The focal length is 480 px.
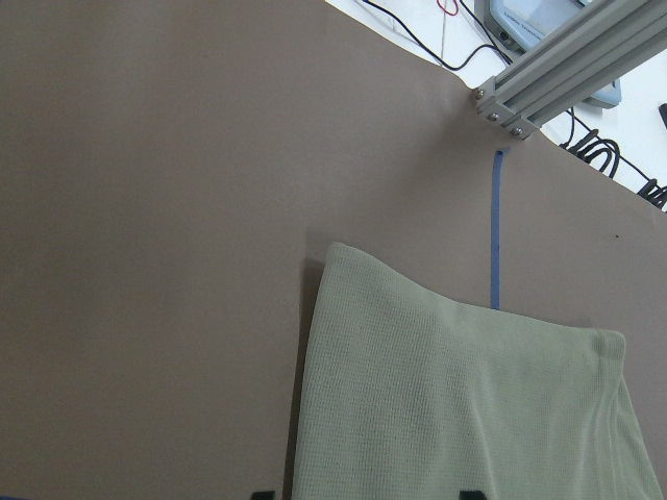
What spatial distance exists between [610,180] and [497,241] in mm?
237

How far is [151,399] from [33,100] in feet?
0.582

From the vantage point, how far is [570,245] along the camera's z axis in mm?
483

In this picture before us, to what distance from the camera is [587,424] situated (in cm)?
40.8

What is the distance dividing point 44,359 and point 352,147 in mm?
250

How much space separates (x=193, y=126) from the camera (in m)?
0.314

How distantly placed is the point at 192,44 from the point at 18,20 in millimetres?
102

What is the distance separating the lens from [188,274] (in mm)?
281

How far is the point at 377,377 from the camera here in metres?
0.319

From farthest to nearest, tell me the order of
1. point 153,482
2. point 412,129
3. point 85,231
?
point 412,129
point 85,231
point 153,482

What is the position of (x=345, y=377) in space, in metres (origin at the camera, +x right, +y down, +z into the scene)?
(0.007, 0.079, 0.306)

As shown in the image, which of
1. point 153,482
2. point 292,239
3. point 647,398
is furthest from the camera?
point 647,398

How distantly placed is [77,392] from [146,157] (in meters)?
0.137

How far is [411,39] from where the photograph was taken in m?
0.635

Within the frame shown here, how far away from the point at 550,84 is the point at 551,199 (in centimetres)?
12.0

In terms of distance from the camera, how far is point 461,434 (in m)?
0.337

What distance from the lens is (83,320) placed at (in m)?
0.247

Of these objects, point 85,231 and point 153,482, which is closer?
point 153,482

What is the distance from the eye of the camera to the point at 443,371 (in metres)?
0.349

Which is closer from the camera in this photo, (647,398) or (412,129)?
(412,129)

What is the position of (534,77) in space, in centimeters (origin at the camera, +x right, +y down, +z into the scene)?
(17.4, -15.2, 42.1)

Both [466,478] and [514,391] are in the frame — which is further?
[514,391]

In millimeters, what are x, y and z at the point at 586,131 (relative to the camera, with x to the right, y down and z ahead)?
(401, -193, 769)
